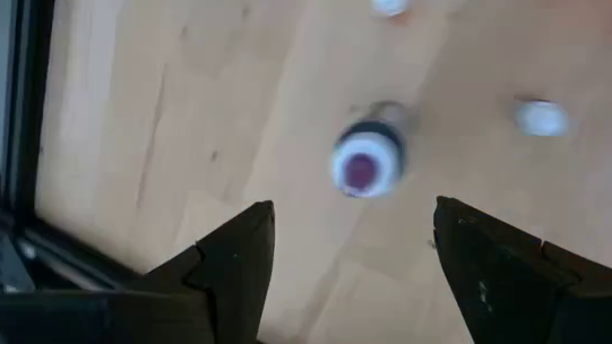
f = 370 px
1. Fingertips: closer than 80 mm to the small bottle at column 368, row 156?
Options: No | Yes
Yes
